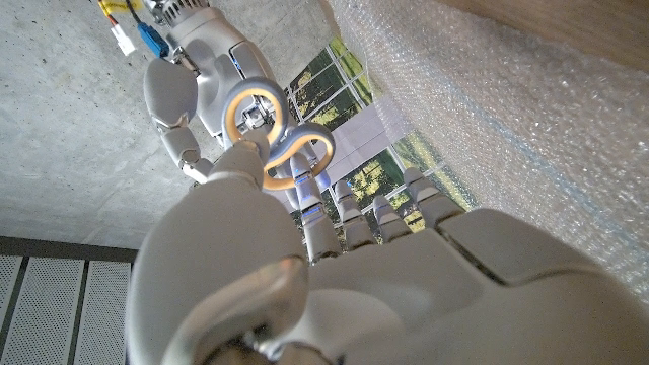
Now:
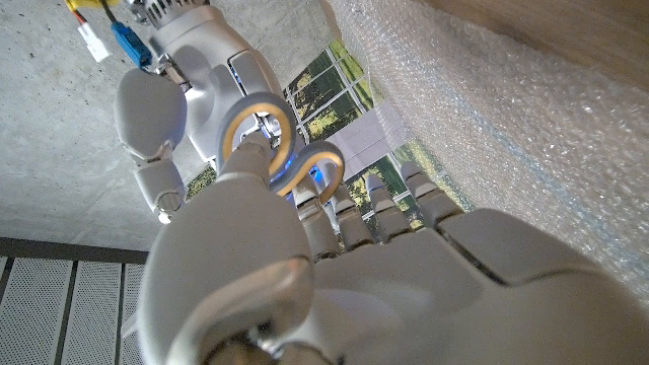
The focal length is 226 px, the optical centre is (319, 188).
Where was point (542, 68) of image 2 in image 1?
[521, 47]
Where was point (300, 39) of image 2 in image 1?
[300, 37]
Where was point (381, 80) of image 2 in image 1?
[380, 74]
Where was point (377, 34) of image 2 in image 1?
[373, 28]
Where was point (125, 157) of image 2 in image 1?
[133, 158]
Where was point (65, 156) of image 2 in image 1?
[76, 158]
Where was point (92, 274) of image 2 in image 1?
[103, 273]
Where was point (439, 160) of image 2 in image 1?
[438, 151]
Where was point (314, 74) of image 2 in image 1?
[315, 72]
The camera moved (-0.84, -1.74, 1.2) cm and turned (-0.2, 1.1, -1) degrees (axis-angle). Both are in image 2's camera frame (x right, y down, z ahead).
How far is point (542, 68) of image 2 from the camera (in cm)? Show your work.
Same point in image 1: (521, 47)
Lens distortion: small, but non-square pixels can throw off triangulation
Depth ≈ 16.7 cm
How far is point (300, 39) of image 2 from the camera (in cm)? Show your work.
Same point in image 1: (300, 37)
Lens distortion: small, but non-square pixels can throw off triangulation
Depth ≈ 82.9 cm
